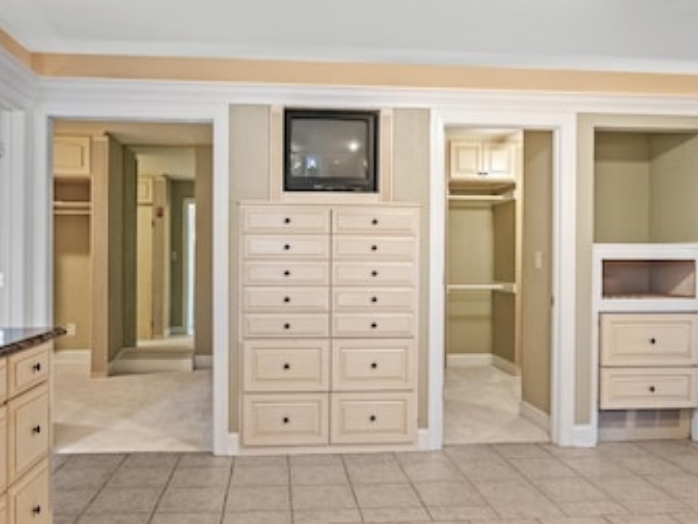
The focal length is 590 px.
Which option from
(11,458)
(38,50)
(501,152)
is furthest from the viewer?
(501,152)

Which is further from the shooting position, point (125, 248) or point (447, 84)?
point (125, 248)

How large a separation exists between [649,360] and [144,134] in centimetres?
477

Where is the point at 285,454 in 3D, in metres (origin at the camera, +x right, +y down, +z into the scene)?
(-0.40, 1.20, 3.69)

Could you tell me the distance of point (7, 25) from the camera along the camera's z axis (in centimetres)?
313

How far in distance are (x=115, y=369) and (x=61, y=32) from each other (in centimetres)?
374

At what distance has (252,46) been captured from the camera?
11.3 feet

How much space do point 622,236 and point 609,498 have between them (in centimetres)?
217

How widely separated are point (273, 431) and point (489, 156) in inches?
145

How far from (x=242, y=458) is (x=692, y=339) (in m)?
3.09

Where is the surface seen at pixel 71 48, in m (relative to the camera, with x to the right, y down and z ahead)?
(-1.66, -1.27, 3.50)

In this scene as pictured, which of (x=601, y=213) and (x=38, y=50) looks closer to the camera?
(x=38, y=50)

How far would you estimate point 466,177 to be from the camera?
5973 millimetres

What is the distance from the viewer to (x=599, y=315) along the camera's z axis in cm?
404

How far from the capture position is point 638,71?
3971mm

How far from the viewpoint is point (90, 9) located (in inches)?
116

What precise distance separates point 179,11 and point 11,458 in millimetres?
2173

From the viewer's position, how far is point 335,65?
3718 mm

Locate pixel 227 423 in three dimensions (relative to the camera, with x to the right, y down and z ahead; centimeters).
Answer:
(-77, 101, 369)

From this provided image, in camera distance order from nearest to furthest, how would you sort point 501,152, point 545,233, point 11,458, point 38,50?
point 11,458 < point 38,50 < point 545,233 < point 501,152

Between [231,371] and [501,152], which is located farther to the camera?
[501,152]

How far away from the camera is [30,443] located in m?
2.22

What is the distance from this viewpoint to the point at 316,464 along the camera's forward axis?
352 centimetres
